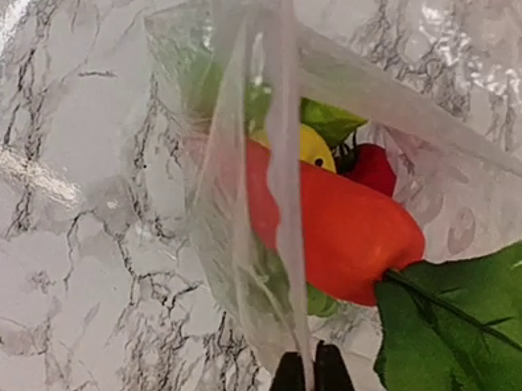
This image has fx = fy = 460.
Does reaching the red pepper @ (358, 234) mean moving the hand left or right? I'm going with right.
What forward advance puts the fingertips level with the red pepper @ (358, 234)? Around 6.1 centimeters forward.
